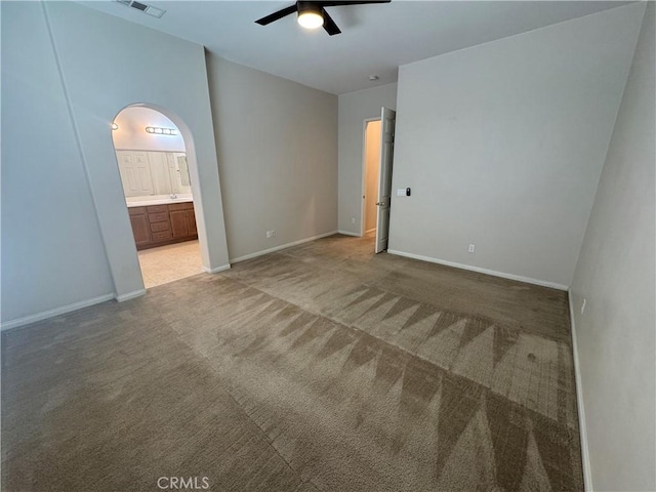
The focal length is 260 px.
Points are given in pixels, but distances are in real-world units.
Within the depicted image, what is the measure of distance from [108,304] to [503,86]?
5.21 m

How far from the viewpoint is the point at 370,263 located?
13.5 feet

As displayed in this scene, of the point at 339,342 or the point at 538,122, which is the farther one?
the point at 538,122

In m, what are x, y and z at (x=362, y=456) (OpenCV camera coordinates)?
(0.18, 1.11, 1.38)

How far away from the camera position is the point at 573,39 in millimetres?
2670

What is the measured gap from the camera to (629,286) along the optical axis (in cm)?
130

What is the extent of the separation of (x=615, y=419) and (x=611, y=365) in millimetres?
287

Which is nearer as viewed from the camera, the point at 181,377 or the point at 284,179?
the point at 181,377

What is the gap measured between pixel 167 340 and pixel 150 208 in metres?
3.24

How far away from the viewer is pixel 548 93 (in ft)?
9.44

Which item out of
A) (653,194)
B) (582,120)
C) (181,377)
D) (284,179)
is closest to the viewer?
(653,194)

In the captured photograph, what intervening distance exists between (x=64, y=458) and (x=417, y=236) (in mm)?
4217

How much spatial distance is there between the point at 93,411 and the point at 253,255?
2.96m

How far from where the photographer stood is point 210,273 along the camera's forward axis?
3787 millimetres

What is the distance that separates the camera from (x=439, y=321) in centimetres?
256

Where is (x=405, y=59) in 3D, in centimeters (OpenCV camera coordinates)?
(106, -254, 358)

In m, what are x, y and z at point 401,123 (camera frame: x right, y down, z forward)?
(1.12, -1.86, 3.98)

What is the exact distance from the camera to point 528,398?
171 cm

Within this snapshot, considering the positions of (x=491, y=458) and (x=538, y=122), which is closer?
(x=491, y=458)

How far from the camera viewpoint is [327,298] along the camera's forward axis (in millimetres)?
3021

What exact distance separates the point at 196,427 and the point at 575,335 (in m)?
2.98

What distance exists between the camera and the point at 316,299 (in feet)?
9.83

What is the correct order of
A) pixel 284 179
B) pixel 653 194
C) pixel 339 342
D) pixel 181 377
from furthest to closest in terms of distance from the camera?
pixel 284 179
pixel 339 342
pixel 181 377
pixel 653 194
